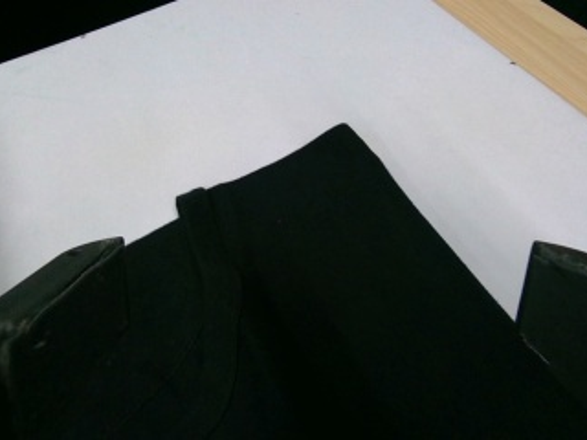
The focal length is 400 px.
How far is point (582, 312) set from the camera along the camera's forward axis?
0.245 ft

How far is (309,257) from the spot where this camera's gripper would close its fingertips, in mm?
91

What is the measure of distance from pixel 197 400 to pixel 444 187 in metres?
0.166

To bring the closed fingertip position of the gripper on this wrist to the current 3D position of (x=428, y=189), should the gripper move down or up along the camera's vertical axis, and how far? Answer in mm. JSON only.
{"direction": "up", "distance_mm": 23}

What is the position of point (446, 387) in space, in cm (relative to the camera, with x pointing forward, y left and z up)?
(16.9, -6.4, -7.1)

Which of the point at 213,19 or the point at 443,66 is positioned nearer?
the point at 443,66

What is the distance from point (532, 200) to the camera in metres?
0.216

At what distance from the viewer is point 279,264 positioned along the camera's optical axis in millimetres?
201

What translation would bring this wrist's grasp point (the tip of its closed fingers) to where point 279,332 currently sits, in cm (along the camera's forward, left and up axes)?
(7.2, 1.2, -4.6)

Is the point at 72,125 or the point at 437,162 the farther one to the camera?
the point at 72,125

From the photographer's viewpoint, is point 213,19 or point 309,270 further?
point 213,19

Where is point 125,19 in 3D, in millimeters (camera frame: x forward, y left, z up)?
(323, 138, 166)

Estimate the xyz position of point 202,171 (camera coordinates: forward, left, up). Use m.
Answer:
(0.238, 0.055, 0.029)

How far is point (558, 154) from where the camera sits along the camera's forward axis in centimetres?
22.9

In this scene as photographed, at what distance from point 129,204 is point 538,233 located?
0.222 m

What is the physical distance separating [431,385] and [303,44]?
0.780 ft

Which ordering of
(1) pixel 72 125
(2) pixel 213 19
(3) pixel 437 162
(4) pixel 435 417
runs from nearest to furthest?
(4) pixel 435 417 → (3) pixel 437 162 → (1) pixel 72 125 → (2) pixel 213 19

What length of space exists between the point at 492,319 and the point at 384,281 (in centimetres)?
5.0

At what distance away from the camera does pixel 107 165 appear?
0.803 feet

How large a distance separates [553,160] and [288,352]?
18.2cm

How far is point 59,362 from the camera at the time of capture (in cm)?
6.3

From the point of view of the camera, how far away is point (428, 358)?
17.6 cm

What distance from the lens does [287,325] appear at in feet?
0.612

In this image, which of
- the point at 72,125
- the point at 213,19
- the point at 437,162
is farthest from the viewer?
the point at 213,19

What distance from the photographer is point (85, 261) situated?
0.074m

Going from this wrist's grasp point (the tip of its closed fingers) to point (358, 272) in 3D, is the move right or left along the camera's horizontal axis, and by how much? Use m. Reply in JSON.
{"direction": "right", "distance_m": 0.026}

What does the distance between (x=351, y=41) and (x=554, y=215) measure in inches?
6.98
